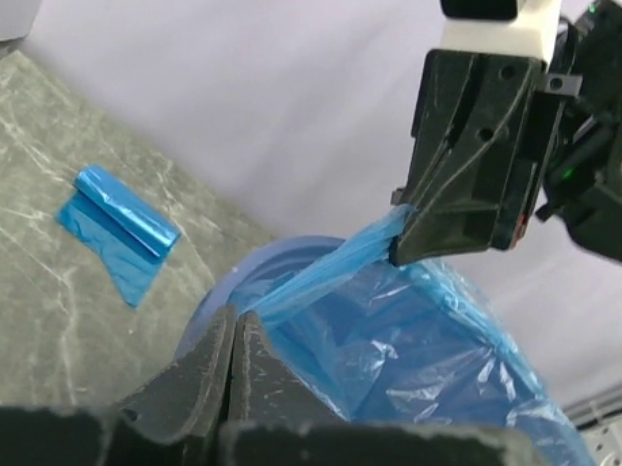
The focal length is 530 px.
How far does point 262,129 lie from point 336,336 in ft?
1.53

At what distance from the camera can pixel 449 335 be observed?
0.29m

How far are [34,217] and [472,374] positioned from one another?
402mm

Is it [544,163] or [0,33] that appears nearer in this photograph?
[544,163]

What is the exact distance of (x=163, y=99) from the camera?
66.7 centimetres

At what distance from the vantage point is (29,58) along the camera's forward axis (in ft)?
1.98

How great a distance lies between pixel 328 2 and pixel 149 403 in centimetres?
58.6

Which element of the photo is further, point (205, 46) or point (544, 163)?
point (205, 46)

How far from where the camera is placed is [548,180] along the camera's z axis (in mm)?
370

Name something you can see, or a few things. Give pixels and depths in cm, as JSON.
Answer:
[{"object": "small folded packet", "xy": [117, 226], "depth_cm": 53.4}]

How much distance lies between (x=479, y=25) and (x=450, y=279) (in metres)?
0.14

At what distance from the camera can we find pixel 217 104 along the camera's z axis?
667 millimetres

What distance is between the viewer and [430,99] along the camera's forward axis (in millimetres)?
293

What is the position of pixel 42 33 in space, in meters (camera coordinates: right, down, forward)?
(-0.329, -0.246, 0.629)

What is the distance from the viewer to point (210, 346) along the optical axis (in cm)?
10.8

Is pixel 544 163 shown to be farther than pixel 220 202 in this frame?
No

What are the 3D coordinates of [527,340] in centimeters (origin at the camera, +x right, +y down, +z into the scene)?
(34.1, 17.1, 86.5)

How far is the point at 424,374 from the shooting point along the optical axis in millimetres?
280
